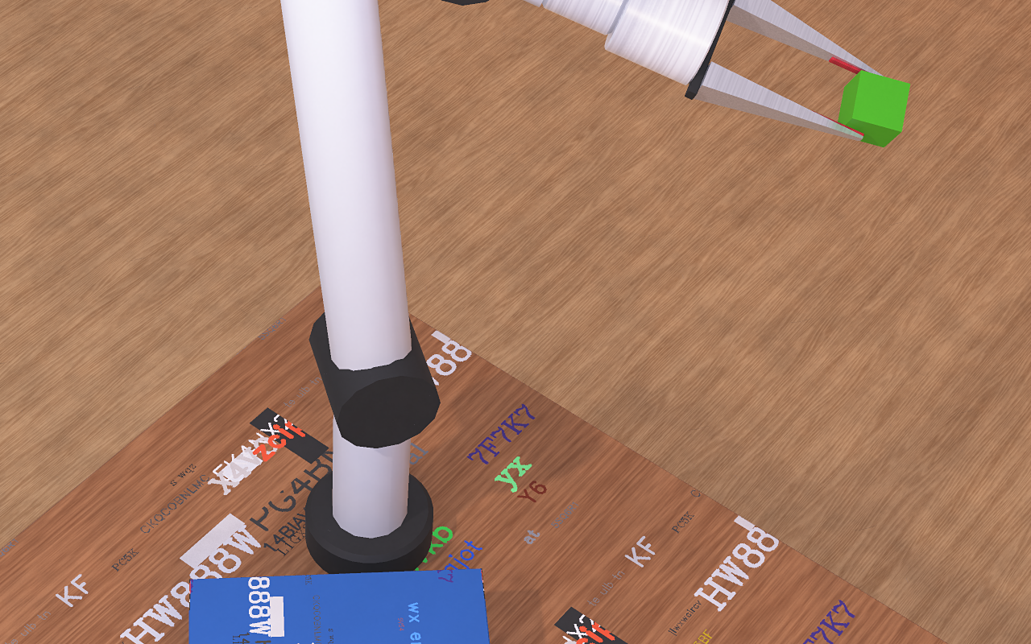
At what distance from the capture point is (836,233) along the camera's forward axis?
110.82 inches

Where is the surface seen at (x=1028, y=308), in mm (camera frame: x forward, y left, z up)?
(2744, -660, 17)

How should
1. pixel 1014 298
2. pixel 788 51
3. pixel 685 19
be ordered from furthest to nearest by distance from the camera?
pixel 788 51, pixel 1014 298, pixel 685 19

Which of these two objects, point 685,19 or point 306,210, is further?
point 306,210

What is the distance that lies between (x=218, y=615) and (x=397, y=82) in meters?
1.59

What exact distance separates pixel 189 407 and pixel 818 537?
1007 mm

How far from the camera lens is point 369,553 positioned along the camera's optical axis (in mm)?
1553

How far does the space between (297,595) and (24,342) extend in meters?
1.21

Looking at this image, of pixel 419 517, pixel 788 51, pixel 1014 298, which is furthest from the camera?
pixel 788 51

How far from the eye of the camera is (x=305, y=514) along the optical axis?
1.58 meters

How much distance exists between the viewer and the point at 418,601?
4.857 ft

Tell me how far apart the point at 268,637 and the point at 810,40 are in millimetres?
544

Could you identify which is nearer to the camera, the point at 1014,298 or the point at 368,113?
the point at 368,113

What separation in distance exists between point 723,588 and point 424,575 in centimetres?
24.2

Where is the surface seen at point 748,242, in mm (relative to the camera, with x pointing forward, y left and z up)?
(2792, -305, 104)

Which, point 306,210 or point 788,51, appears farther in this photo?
point 788,51

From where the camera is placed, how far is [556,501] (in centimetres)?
164.2

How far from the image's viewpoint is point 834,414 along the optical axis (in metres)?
2.60

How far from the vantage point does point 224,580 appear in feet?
4.86

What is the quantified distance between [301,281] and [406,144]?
0.961 feet

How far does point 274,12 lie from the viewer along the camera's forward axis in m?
3.05

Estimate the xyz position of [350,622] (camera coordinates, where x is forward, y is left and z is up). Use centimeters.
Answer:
(146.4, 11.3, -20.6)

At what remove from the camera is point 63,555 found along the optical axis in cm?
157.5
